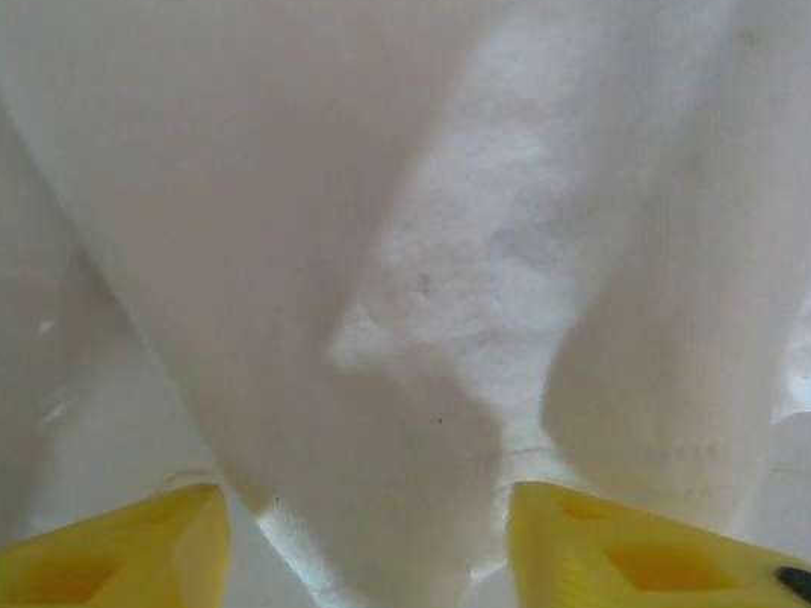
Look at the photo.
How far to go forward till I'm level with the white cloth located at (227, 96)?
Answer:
1.2 cm.
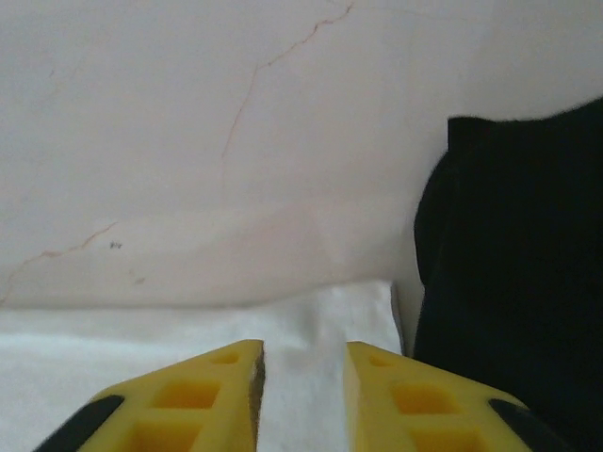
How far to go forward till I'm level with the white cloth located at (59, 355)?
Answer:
7.4 cm.
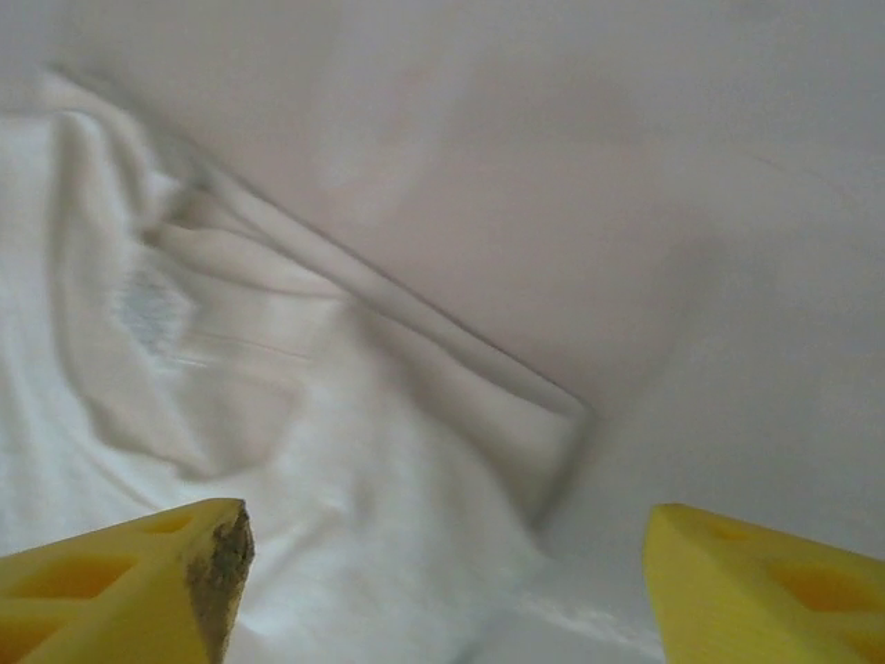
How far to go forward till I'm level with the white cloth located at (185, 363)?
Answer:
9.5 cm.
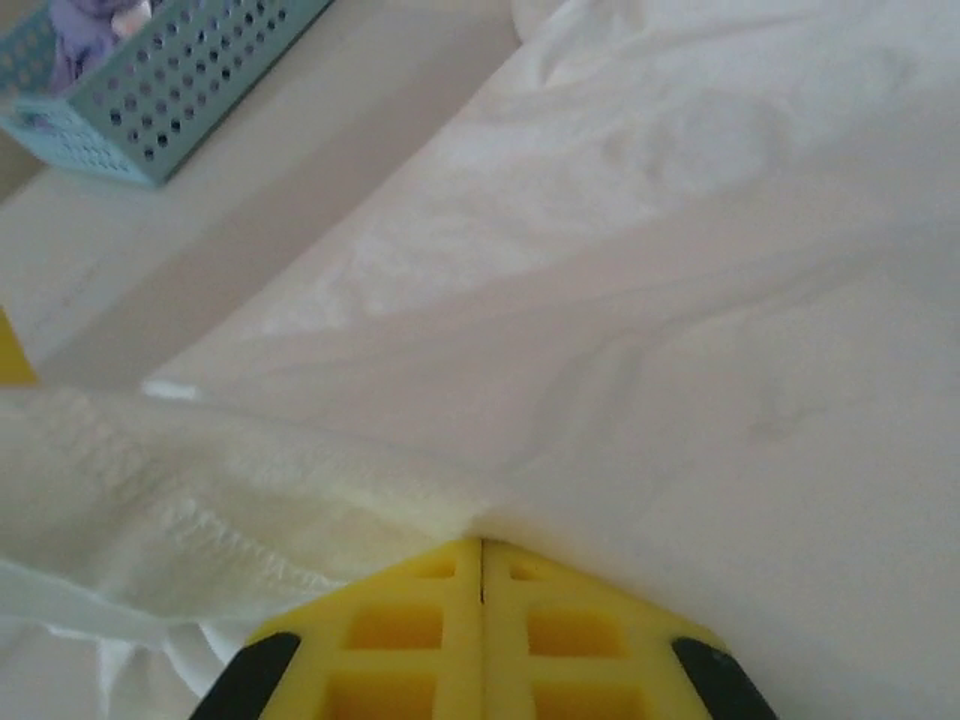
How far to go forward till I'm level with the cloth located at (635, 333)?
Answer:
15.9 cm.
